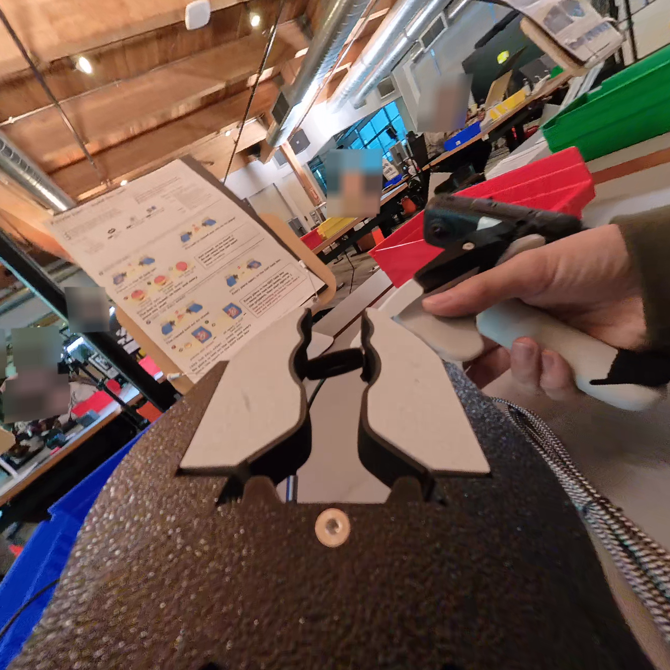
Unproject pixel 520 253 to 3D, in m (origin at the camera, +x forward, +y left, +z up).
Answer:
(0.163, -0.108, 0.048)

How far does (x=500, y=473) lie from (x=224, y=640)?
0.188ft

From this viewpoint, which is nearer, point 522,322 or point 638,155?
point 522,322

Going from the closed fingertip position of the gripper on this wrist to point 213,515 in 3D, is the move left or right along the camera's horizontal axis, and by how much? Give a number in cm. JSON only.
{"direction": "left", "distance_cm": 2.1}

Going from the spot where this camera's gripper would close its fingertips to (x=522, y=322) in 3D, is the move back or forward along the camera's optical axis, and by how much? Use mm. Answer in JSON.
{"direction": "forward", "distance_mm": 27}

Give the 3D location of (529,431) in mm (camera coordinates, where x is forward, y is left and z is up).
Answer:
(212, -146, -73)

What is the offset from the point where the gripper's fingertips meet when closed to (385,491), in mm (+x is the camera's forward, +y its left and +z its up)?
(100, -44, -146)

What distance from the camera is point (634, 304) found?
0.145 meters

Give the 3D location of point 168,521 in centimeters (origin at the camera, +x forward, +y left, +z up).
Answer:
(5.3, 3.1, -3.5)

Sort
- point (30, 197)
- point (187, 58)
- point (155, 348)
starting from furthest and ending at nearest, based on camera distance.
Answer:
point (187, 58) → point (30, 197) → point (155, 348)

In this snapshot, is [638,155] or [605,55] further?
[605,55]

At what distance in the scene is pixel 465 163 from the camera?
3.101 meters

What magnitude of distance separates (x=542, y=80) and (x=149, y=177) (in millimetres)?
5076

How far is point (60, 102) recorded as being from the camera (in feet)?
10.206

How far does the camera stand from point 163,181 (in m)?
0.576

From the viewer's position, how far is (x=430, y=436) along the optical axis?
2.72 inches

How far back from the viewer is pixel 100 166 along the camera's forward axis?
14.060ft

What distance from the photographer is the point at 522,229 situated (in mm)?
179

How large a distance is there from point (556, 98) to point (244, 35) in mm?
4107

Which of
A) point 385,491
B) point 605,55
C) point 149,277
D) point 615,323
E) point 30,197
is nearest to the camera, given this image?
point 615,323

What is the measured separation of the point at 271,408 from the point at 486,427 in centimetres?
5.6

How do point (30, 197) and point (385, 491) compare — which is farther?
point (30, 197)

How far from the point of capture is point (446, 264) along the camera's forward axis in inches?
6.50

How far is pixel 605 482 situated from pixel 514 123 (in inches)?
147.11

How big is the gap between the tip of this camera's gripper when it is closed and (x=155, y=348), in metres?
0.420

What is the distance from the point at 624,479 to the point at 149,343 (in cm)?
55.1

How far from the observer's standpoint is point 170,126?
182.28 inches
